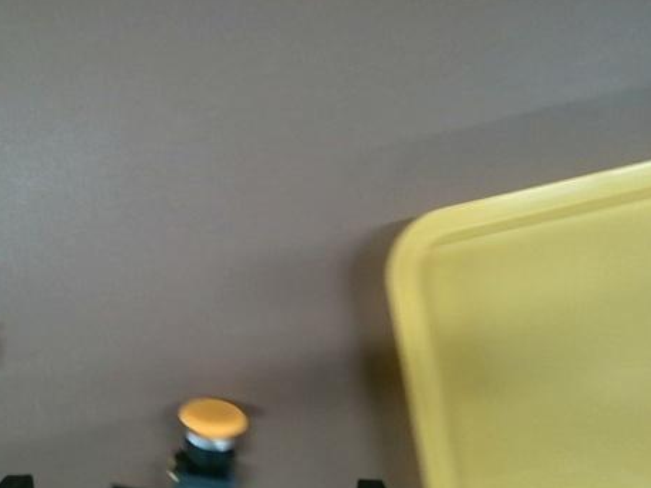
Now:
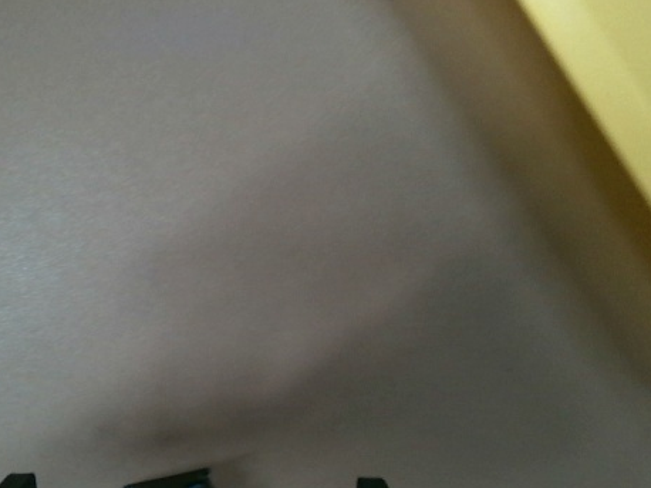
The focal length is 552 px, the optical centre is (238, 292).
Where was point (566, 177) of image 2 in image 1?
[406, 432]
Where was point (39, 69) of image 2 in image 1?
[163, 262]
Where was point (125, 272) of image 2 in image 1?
[162, 381]
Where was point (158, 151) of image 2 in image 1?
[206, 329]
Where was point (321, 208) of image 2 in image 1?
[276, 393]
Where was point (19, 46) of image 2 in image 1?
[158, 246]
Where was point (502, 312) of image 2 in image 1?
[344, 483]
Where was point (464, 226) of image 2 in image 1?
[344, 433]
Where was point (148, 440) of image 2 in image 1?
[136, 468]
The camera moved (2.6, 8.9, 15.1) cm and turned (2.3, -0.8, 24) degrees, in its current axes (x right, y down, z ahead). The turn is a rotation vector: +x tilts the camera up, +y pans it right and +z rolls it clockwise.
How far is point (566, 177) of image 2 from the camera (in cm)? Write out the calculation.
Same point in image 1: (406, 432)
Lens distortion: small
Corrected for the turn = (406, 432) rotated by (-2.3, 0.8, -24) degrees = (463, 372)
Parallax in y = 372 − 177 = 195 px
Pixels from centre = 372 − 292 = 80 px
Depth = (focal length × move down − pixels from centre × move ahead) / parallax = (552 × 8.9 − 80 × 15.1) / 195 = (4912.8 − 1208) / 195 = 3704.8 / 195 = 19.0 cm
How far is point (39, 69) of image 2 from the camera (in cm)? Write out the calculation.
Same point in image 1: (163, 262)
Lens distortion: small
Corrected for the turn = (163, 262) rotated by (-2.3, 0.8, -24) degrees = (169, 315)
Parallax in y = 315 − 69 = 246 px
Pixels from centre = 315 − 292 = 23 px
Depth = (focal length × move down − pixels from centre × move ahead) / parallax = (552 × 8.9 − 23 × 15.1) / 246 = (4912.8 − 347.3) / 246 = 4565.5 / 246 = 18.6 cm
